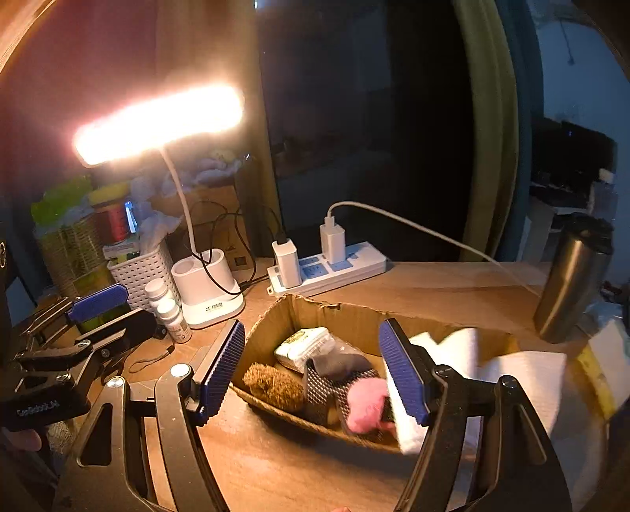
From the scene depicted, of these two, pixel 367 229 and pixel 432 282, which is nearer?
pixel 432 282

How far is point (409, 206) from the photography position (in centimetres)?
71.9

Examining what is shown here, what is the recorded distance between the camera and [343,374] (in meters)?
0.185

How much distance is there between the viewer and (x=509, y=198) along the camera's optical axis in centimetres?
63.5

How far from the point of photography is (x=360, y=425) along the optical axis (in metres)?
0.161

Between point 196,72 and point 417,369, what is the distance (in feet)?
1.795

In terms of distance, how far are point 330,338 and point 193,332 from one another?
21.9 cm

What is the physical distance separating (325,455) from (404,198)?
2.314 ft

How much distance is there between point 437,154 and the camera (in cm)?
65.5

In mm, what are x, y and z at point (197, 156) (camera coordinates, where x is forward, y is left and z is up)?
(384, 210, 186)

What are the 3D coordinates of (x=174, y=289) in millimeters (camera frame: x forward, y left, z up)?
(351, 225, -52)

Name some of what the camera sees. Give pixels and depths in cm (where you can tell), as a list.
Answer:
- white cloth (523,373)
- tissue pack (303,347): 21.4 cm
- open cardboard box (299,310): 27.6 cm
- lit lamp (156,121): 14.2 cm
- wooden desk (284,464): 16.2 cm

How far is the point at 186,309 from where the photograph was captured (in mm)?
342

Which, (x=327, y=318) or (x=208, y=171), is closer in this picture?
(x=327, y=318)

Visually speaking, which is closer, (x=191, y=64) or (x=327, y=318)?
(x=327, y=318)

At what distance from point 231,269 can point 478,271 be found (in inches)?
17.99

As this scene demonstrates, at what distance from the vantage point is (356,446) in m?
0.172

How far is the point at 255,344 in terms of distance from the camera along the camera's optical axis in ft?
0.753
